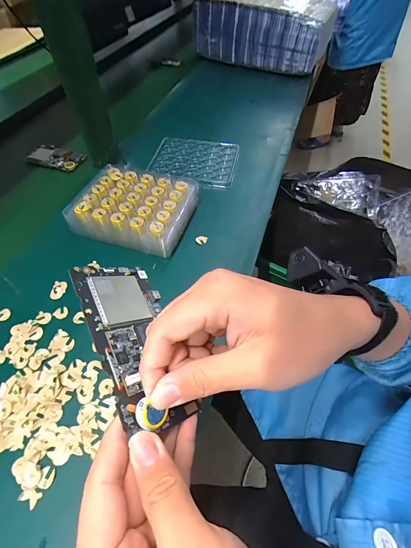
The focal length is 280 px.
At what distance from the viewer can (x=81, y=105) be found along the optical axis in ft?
1.43

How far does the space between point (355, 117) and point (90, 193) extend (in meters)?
2.03

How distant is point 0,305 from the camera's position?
1.228 ft

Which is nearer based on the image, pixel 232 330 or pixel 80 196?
pixel 232 330

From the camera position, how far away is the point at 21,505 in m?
0.26

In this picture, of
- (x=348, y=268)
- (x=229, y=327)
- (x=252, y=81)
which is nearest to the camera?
(x=229, y=327)

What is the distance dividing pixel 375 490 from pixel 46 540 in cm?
29.6

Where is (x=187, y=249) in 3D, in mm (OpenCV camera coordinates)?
(-28, -39, 445)

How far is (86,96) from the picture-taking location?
16.78 inches

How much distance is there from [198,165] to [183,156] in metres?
0.04

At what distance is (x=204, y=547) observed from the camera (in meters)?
0.12

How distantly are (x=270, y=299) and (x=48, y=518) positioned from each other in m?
0.29

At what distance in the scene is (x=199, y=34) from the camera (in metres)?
0.78

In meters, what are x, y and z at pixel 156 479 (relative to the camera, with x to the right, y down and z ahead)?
(-0.026, 0.109, 0.150)

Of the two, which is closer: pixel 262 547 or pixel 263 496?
pixel 262 547

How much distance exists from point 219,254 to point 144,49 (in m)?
0.99

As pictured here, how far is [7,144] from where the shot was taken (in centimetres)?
67.1

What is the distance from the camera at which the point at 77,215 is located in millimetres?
421

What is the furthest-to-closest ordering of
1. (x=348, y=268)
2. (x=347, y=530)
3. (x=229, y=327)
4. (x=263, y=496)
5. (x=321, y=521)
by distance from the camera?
1. (x=348, y=268)
2. (x=263, y=496)
3. (x=321, y=521)
4. (x=347, y=530)
5. (x=229, y=327)

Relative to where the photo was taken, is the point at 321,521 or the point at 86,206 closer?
the point at 321,521

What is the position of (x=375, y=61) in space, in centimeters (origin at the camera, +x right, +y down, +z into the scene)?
(88.2, -110.6, 147.3)

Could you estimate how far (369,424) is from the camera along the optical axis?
0.34 m

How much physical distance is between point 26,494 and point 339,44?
73.80 inches
